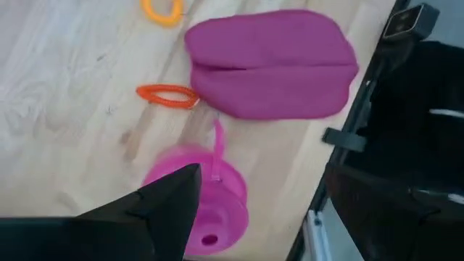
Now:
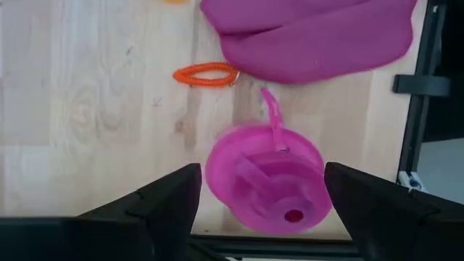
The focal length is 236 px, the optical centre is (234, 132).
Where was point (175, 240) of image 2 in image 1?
on the gripper
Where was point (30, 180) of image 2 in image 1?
out of view
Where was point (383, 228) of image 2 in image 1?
on the gripper
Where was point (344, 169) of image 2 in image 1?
on the gripper
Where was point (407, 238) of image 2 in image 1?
on the gripper
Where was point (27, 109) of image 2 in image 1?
out of view
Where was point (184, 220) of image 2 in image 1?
on the gripper
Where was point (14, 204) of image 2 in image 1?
out of view
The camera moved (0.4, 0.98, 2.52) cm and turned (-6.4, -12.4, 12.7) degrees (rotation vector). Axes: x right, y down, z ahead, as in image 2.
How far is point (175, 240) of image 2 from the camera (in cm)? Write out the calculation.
Same point in image 1: it moves with the camera, so can't triangulate
Depth: about 7.9 cm
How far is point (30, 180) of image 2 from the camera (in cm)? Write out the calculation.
Same point in image 1: out of view, so can't triangulate
Depth: about 21.2 cm
